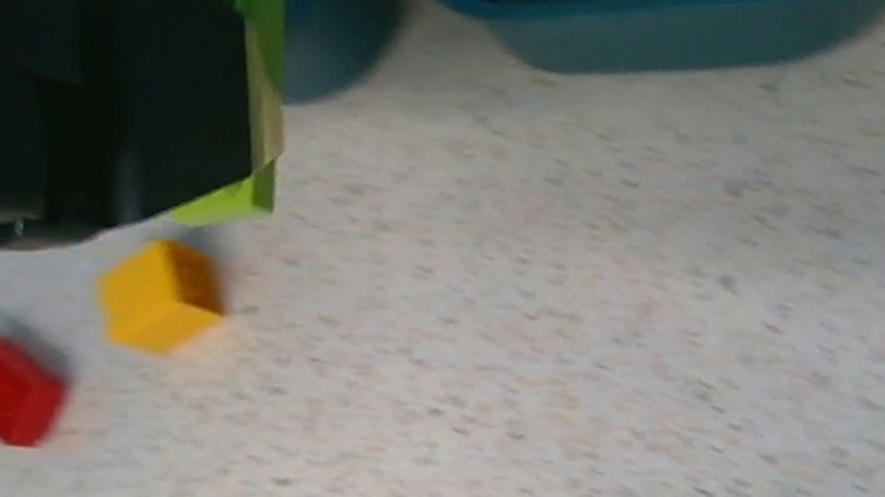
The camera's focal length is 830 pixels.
Which way does the red lego at pixel (1, 386) slide in the picture if it's pulled toward the orange-yellow square plastic brick at pixel (161, 297), left or right? -> right
Scanning the image column by column from left to right, which do you reach first, the red lego at pixel (1, 386) or the orange-yellow square plastic brick at pixel (161, 297)? -> the red lego
